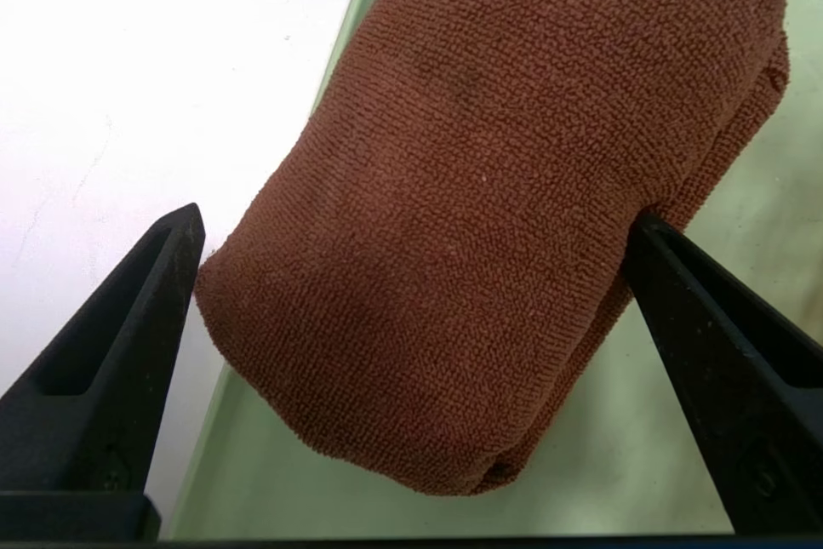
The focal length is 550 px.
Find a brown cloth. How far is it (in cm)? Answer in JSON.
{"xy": [555, 90], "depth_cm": 9.3}
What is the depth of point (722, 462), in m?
0.086
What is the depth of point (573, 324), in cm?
10.3
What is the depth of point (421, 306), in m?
0.099
